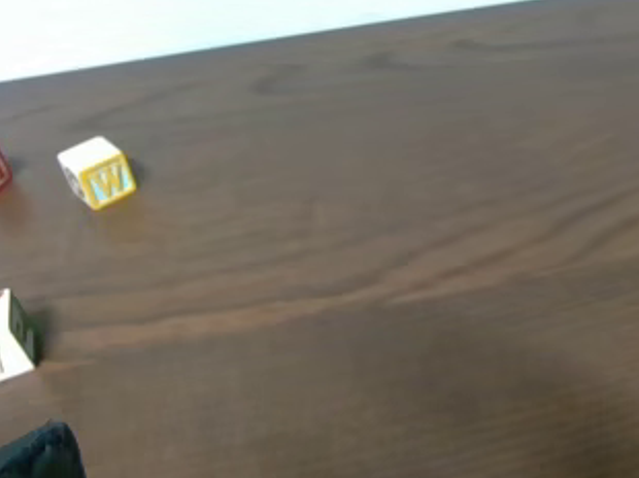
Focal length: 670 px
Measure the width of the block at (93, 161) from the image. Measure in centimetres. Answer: 3.6 centimetres.
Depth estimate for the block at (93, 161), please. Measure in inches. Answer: 15.8 inches.
